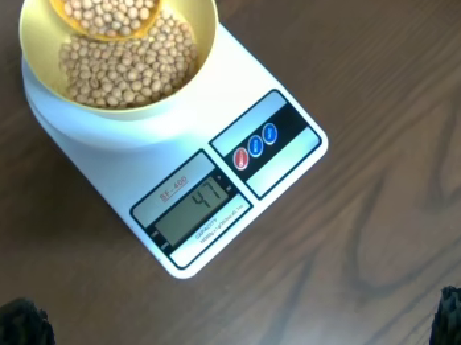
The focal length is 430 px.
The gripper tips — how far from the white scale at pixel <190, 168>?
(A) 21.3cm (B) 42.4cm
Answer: A
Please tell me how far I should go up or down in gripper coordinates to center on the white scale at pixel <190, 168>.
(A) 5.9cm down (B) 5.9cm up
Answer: A
